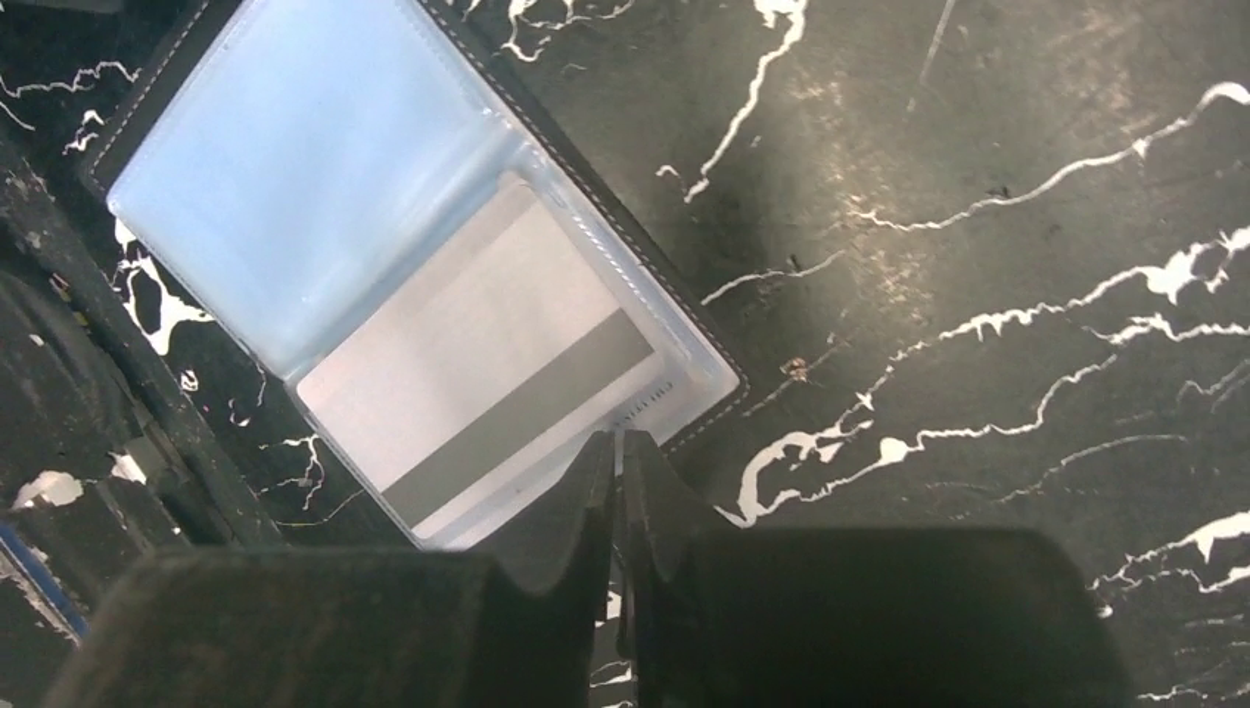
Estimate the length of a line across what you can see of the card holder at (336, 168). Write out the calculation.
Real size ≈ 9.7 cm
Opposite edges: (281, 376), (553, 124)
Size in pixels = √((553 - 281)² + (376 - 124)²) = 371 px
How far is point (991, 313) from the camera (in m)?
0.145
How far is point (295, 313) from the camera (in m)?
0.163
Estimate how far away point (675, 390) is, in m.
0.156
